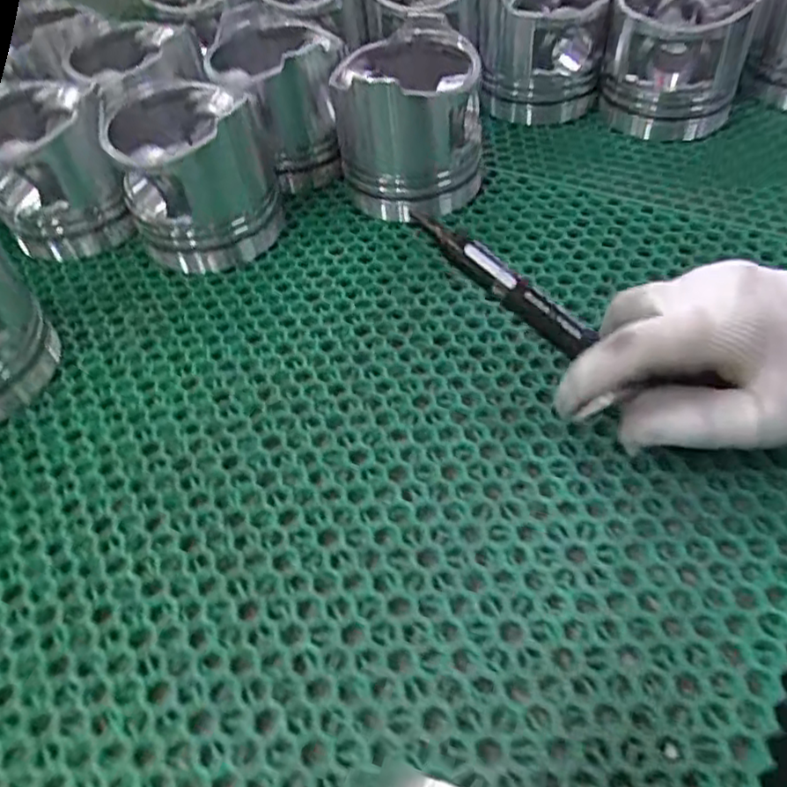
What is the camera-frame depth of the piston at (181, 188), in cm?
41.3
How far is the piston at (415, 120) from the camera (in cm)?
43.0
